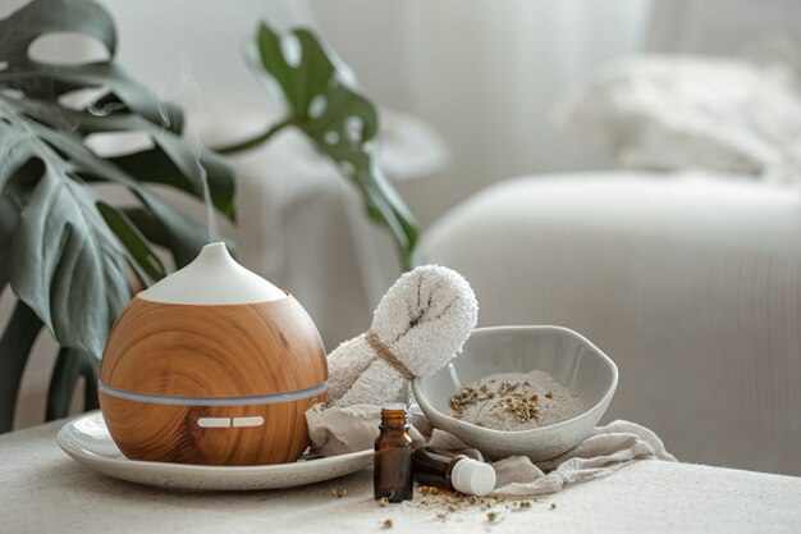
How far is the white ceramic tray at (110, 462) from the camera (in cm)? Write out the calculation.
Endpoints: (61, 426), (367, 468)
Actual size ≈ 20.7 cm
Apparent size = √((367 − 61)² + (468 − 426)²) = 309 px
Focal length ≈ 1980 px
Distance = focal length × actual size ÷ apparent size = 1980 × 20.7 ÷ 309 = 132.6 cm
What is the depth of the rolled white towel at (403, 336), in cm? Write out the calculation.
Endpoints: (454, 270), (330, 406)
Actual size ≈ 13.0 cm
Apparent size = √((454 − 330)² + (406 − 270)²) = 184 px
Distance = focal length × actual size ÷ apparent size = 1980 × 13.0 ÷ 184 = 139.9 cm
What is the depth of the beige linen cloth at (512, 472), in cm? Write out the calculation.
Endpoints: (310, 437), (675, 461)
Actual size ≈ 25.3 cm
Apparent size = √((675 − 310)² + (461 − 437)²) = 366 px
Distance = focal length × actual size ÷ apparent size = 1980 × 25.3 ÷ 366 = 136.9 cm
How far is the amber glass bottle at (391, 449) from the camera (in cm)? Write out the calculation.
Endpoints: (393, 407), (393, 503)
Actual size ≈ 6.3 cm
Apparent size = 503 − 407 = 96 px
Distance = focal length × actual size ÷ apparent size = 1980 × 6.3 ÷ 96 = 129.9 cm
